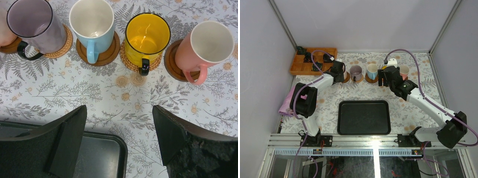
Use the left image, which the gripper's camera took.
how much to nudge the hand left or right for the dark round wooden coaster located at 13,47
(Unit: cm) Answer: That's 26.3 cm left.
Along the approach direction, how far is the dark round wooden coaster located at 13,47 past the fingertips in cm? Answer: 22.5 cm along the approach axis.
